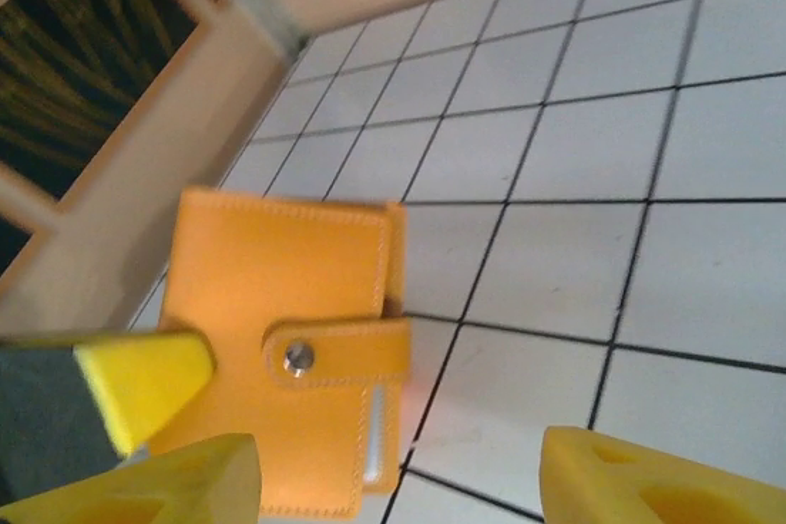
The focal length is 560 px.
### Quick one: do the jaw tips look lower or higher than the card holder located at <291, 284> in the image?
lower

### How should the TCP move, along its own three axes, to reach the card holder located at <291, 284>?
3.3 cm to the left, 2.1 cm down, 9.6 cm forward

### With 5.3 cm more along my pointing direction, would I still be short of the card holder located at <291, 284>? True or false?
true

